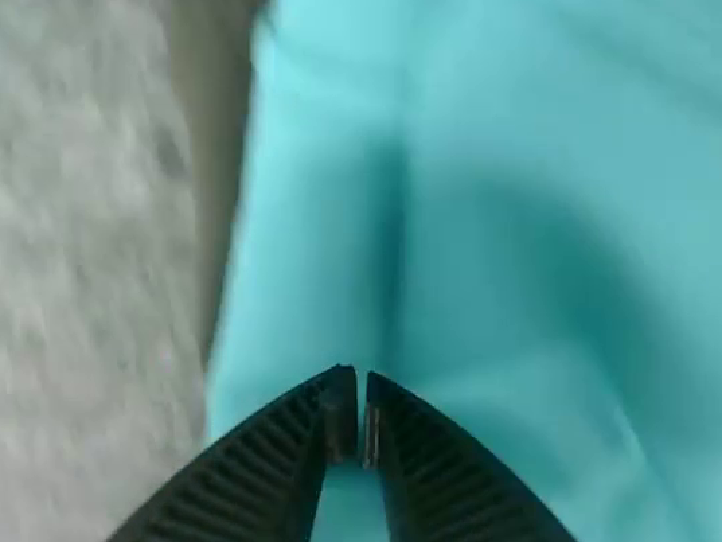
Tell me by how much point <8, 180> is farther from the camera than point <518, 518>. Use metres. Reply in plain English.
0.070 m farther.
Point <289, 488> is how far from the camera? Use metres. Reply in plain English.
Estimated at 0.095 m.
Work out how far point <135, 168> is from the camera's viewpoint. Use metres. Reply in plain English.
Its depth is about 0.151 m.
